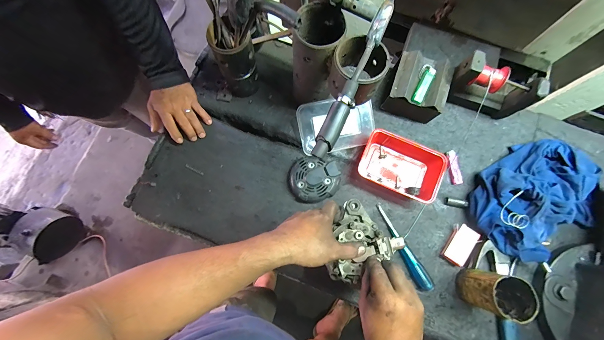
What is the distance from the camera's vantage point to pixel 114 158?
141.1cm

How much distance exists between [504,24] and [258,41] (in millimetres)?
2034

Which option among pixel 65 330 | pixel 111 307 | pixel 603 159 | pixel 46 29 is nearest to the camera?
pixel 65 330

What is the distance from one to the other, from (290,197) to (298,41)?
1.070 ft

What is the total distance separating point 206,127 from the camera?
0.626 metres

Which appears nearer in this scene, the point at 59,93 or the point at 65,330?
the point at 65,330

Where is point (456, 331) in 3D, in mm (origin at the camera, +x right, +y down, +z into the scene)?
(319, 334, 529)

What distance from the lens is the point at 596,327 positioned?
0.457 metres

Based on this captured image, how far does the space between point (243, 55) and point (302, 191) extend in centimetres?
30.0

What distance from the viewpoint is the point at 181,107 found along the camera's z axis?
1.899ft

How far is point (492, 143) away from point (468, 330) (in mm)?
421

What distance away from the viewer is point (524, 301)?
1.471 feet

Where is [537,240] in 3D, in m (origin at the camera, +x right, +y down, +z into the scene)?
(0.468, 0.139, 0.510)

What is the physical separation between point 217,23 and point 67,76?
1.549 ft

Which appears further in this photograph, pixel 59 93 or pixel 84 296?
pixel 59 93

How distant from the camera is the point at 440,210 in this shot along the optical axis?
587mm

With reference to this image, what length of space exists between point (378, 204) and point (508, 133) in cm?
36.7

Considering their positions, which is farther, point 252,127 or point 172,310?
point 252,127

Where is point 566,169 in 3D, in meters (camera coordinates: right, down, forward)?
(0.564, 0.000, 0.547)

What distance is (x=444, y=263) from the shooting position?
560mm

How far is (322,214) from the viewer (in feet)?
1.439

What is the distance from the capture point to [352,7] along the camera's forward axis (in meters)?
0.400

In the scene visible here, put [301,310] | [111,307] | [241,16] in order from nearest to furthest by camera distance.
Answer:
[111,307] < [241,16] < [301,310]
